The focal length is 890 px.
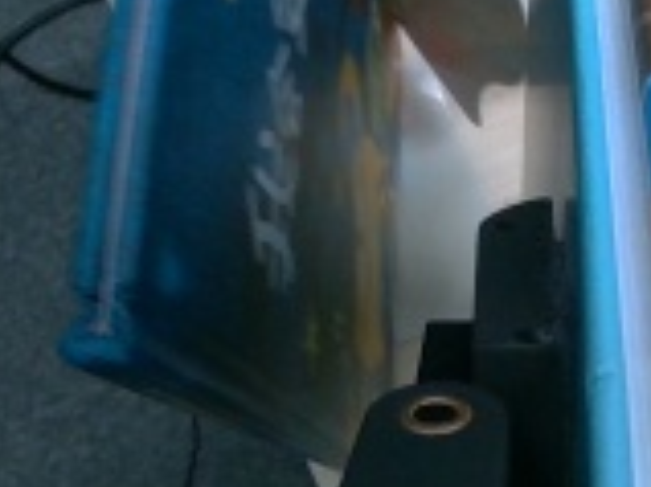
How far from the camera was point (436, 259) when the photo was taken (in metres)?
0.41

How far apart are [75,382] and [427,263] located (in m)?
0.74

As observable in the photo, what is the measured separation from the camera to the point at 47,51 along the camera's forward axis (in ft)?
3.95

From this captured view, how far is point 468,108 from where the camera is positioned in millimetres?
421

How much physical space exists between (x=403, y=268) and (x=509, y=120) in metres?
0.09

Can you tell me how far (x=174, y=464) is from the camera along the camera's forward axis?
3.358ft

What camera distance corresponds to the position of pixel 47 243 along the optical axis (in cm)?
112.2

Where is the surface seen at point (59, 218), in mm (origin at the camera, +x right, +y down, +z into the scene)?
(-301, -30, 1130)

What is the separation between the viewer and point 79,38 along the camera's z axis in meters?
1.21

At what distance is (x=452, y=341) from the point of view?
0.302 feet

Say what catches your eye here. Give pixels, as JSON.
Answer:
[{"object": "blue book", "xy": [247, 92]}]

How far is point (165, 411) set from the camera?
1044mm

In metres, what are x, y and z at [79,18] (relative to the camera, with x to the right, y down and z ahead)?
(-0.304, -0.289, 1.217)
